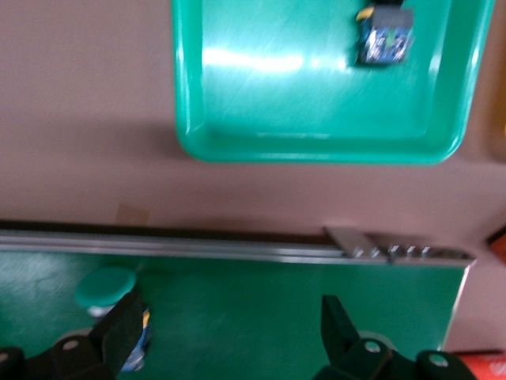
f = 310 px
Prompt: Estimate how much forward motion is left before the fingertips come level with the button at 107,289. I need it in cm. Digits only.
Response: 6.6

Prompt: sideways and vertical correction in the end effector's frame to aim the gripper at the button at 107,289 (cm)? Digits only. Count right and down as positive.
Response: -10.1, 2.2

